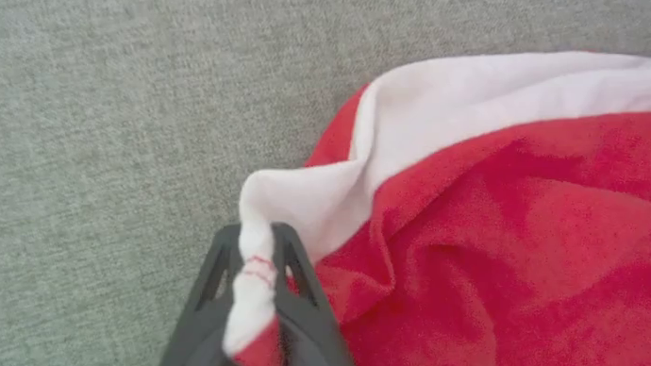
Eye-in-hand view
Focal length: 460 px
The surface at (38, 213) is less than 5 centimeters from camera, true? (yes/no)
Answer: No
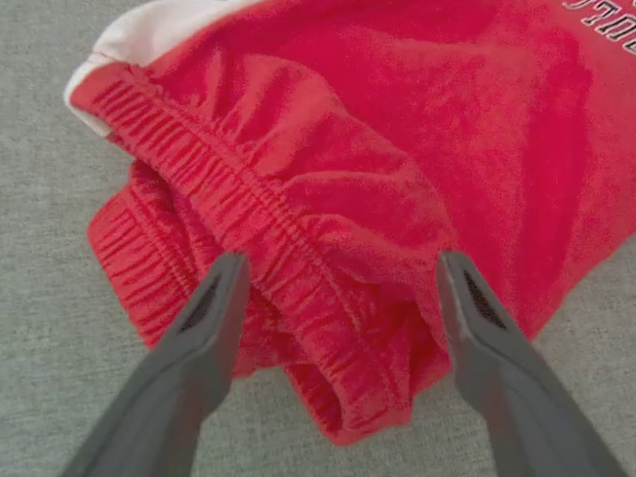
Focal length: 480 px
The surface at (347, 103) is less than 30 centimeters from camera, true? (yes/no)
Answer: Yes
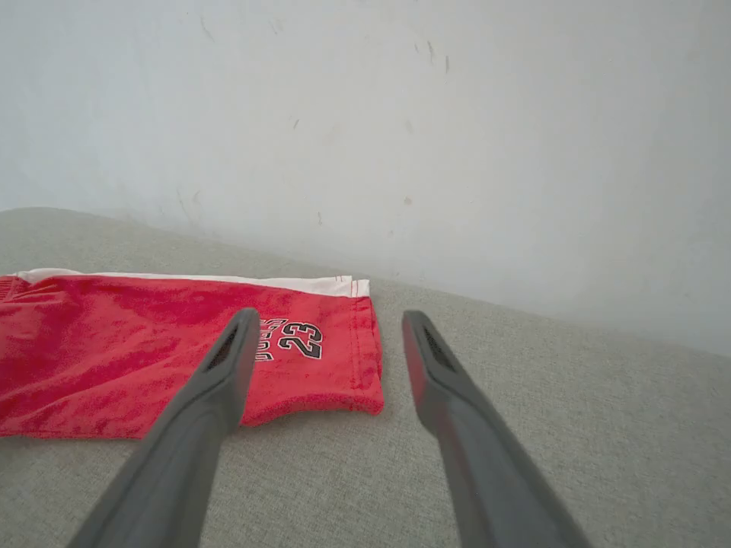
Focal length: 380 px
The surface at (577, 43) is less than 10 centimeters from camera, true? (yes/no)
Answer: No
